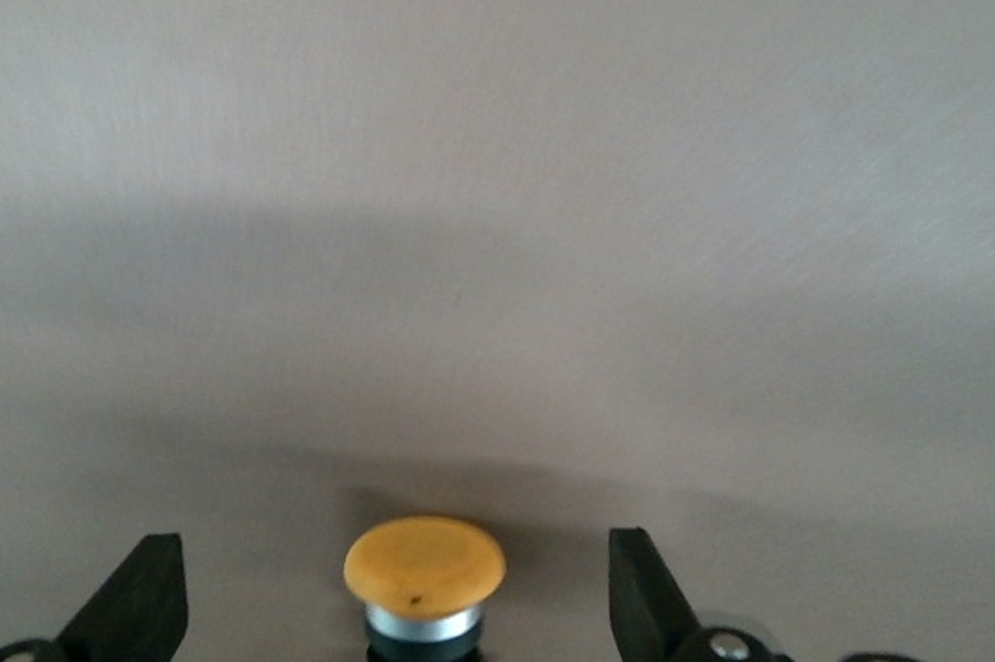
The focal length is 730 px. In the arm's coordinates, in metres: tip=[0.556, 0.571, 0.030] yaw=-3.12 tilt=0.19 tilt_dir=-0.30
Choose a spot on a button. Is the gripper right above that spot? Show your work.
Button: pixel (425, 599)
Spot straight below the gripper: (416, 511)
Gap right in the picture ~ 0.006 m
Gap up in the picture ~ -0.012 m
Picture right, in the arm's axes = (cos(yaw), sin(yaw)) = (cos(-3.12), sin(-3.12)) = (-1.000, -0.022)
Picture up, in the arm's axes = (-sin(yaw), cos(yaw)) = (0.022, -1.000)
Move = gap right * picture right + gap up * picture up = 0.006 * (-1.000, -0.022) + (-0.012) * (0.022, -1.000) = (-0.006, 0.012) m
New position = tip + move = (0.556, 0.571) + (-0.006, 0.012) = (0.550, 0.583) m
Length of the move = sqrt((-0.006)**2 + 0.012**2) = 0.013 m
Lined up (within 0.02 m)? 0.013 < 0.02, so yes
